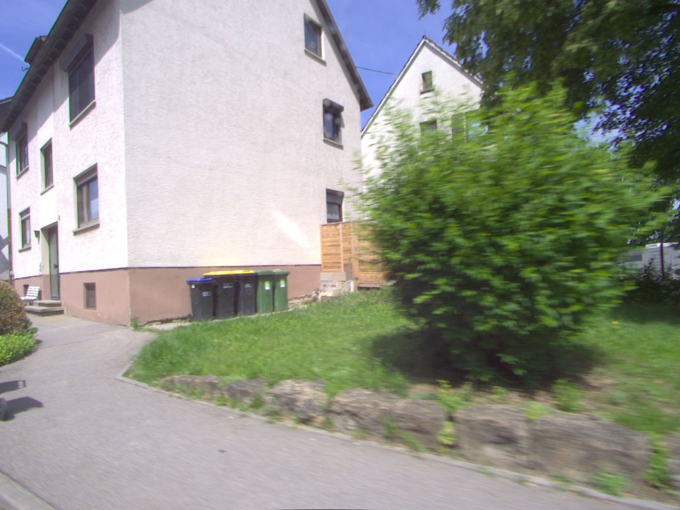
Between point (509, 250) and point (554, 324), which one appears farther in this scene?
point (509, 250)

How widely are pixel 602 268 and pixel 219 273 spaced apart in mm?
7803

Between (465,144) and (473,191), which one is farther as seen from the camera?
(465,144)

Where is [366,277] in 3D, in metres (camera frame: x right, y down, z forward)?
(0.77, 0.65, 12.39)

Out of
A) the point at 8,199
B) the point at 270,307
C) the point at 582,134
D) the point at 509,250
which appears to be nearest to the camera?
the point at 509,250

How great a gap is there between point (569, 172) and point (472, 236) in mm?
856

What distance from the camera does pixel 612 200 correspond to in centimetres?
362

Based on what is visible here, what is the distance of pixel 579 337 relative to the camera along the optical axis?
368 centimetres

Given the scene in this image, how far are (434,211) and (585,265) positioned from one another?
1289mm

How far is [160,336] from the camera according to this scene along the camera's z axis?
6950 millimetres

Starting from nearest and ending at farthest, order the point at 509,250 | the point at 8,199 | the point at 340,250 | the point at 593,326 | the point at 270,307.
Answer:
1. the point at 593,326
2. the point at 509,250
3. the point at 270,307
4. the point at 340,250
5. the point at 8,199

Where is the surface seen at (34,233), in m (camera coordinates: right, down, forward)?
(-10.71, -0.72, 14.21)

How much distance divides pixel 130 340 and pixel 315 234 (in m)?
7.03

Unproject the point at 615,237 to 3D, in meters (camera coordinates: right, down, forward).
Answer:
(2.24, -0.13, 3.50)

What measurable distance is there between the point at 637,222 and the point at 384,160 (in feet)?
7.65

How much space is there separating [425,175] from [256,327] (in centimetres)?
456

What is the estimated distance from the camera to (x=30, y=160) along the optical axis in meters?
14.5

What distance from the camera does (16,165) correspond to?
16297 millimetres

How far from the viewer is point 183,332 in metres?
7.28

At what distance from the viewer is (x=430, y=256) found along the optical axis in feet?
12.2

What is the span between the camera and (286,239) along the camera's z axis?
12.1 m

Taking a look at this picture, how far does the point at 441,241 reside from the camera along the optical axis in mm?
3682

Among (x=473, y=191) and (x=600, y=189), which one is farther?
(x=600, y=189)
